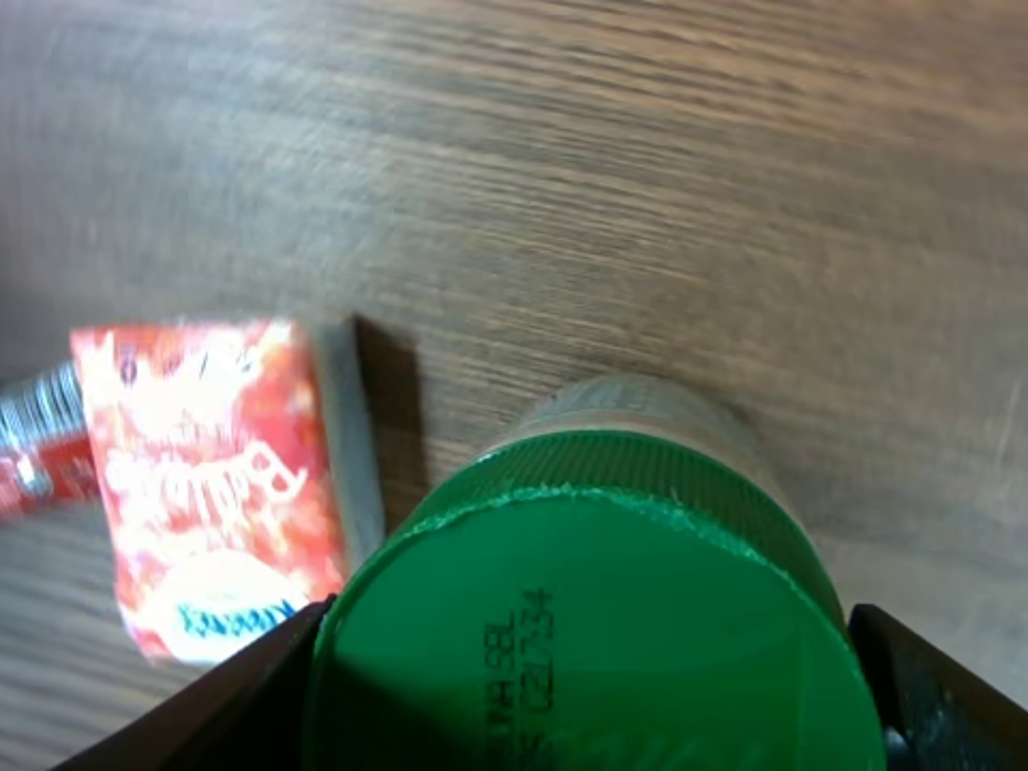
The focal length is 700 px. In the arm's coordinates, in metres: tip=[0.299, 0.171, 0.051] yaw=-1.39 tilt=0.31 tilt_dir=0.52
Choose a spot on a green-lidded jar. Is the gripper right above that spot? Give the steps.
Green-lidded jar: pixel (587, 620)
Going straight down, the gripper lands at: (591, 638)
Offset right in the image ≈ 0.001 m
Offset up in the image ≈ 0.013 m
Image right, in the arm's axes = (cos(yaw), sin(yaw)) = (cos(-1.39), sin(-1.39)) = (0.180, -0.984)
Image up, in the arm's axes = (-sin(yaw), cos(yaw)) = (0.984, 0.180)
Move = offset right × image right + offset up × image up = 0.001 × (0.180, -0.984) + 0.013 × (0.984, 0.180) = (0.013, 0.001) m
Goal = tip + move = (0.299, 0.171) + (0.013, 0.001) = (0.312, 0.172) m
Distance to move = √(0.013² + 0.001²) = 0.013 m
Lined up (within 0.02 m)? 0.013 < 0.02, so yes
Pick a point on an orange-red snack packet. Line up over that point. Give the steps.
Orange-red snack packet: pixel (198, 388)
Going straight down, the gripper lands at: (591, 638)
Offset right in the image ≈ -0.082 m
Offset up in the image ≈ 0.028 m
Image right, in the arm's axes = (cos(yaw), sin(yaw)) = (cos(-1.39), sin(-1.39)) = (0.180, -0.984)
Image up, in the arm's axes = (-sin(yaw), cos(yaw)) = (0.984, 0.180)
Move = offset right × image right + offset up × image up = -0.082 × (0.180, -0.984) + 0.028 × (0.984, 0.180) = (0.013, 0.086) m
Goal = tip + move = (0.299, 0.171) + (0.013, 0.086) = (0.312, 0.257) m
Distance to move = √(0.013² + 0.086²) = 0.087 m
Lined up before the move (within 0.02 m)? 0.087 ≥ 0.02, so no
